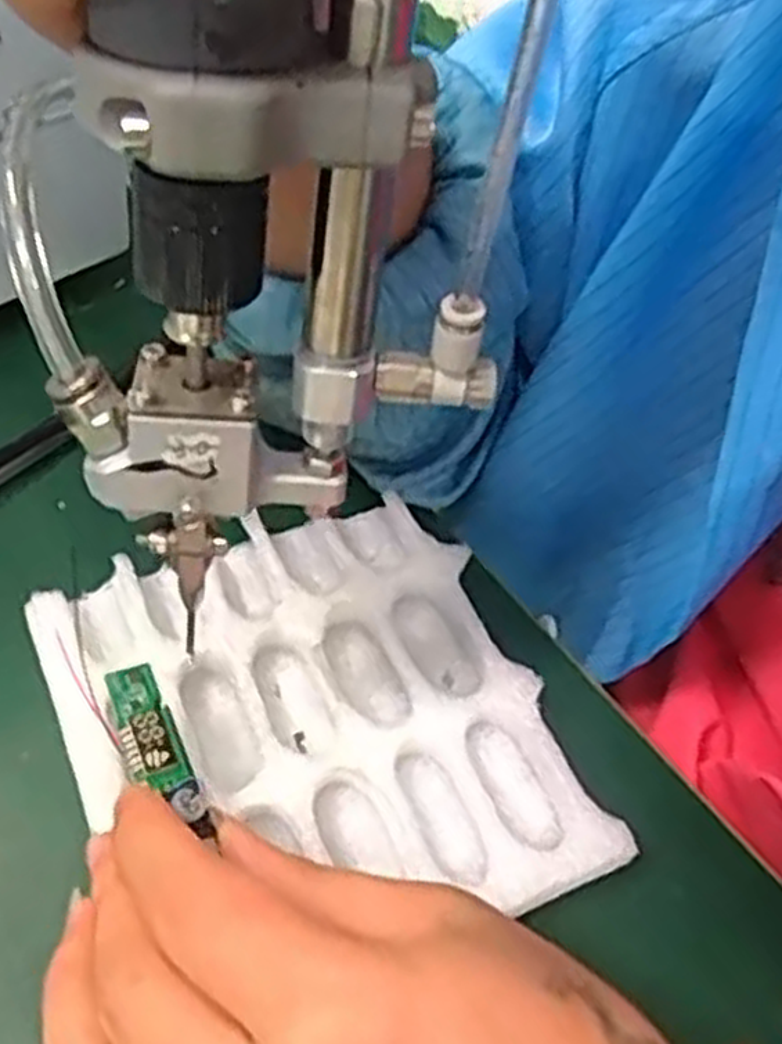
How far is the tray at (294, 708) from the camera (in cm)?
29.2
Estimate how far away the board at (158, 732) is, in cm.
25.4
